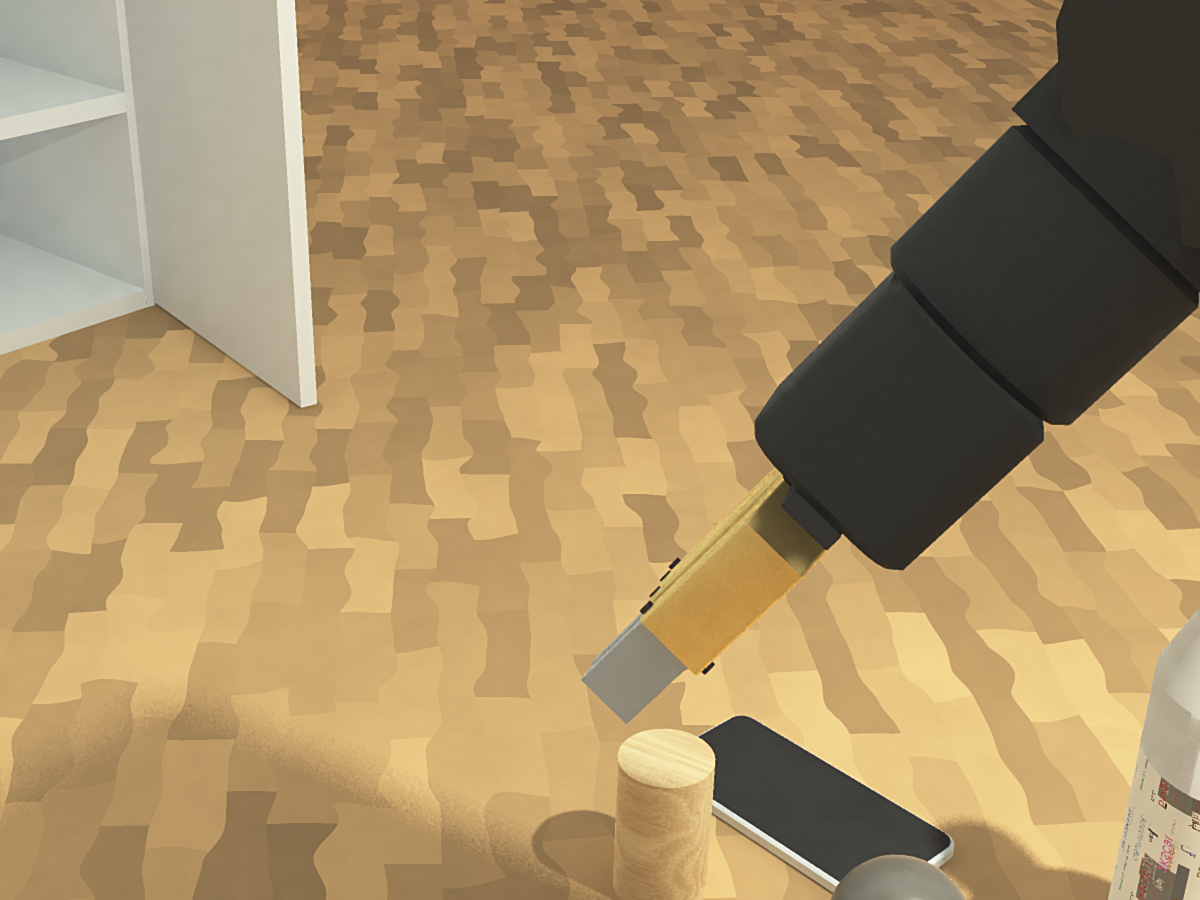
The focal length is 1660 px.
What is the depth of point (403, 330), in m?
1.471
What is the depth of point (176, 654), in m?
1.001
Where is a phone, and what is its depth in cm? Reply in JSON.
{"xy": [809, 806], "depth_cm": 87.2}
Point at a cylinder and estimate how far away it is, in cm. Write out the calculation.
Pixel: (663, 816)
Endpoints: (616, 813), (710, 816)
Span in the image = √((710 - 616)² + (816 - 813)²) = 94 px
Actual span ≈ 4.5 cm
Depth = focal length × actual span / span in the image = 1660 × 4.5 / 94 = 79.5 cm
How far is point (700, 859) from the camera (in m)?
0.802
